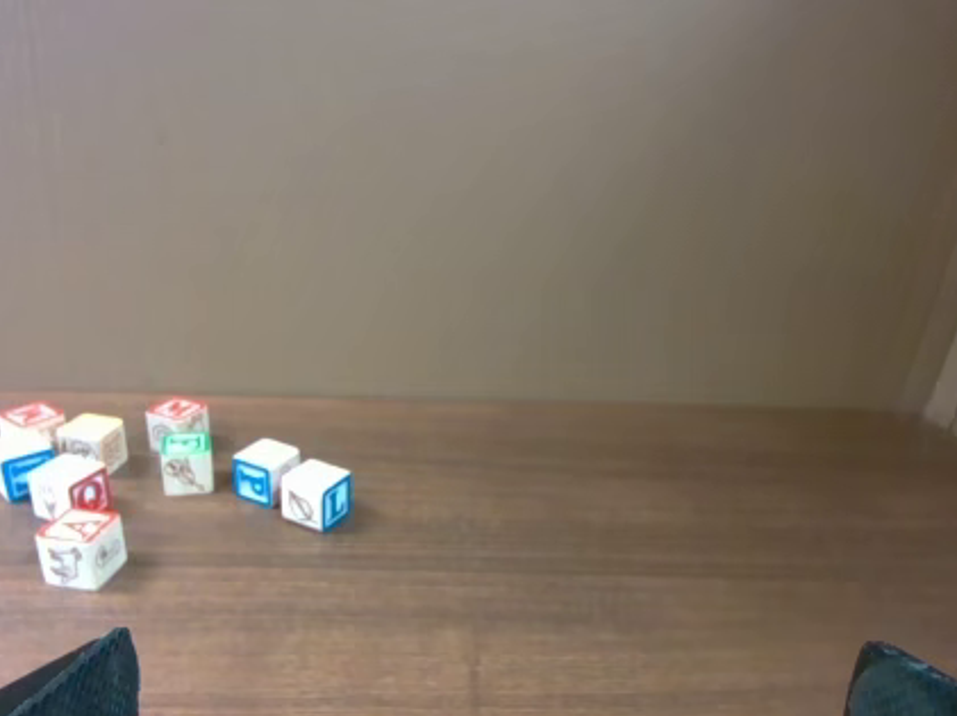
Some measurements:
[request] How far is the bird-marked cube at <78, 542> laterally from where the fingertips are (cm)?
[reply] Maybe 21.4 cm to the left.
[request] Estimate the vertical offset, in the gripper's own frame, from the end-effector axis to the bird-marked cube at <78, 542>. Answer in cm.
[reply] It's 14.8 cm down.
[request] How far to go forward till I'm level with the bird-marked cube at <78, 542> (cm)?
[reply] 24.0 cm ahead.
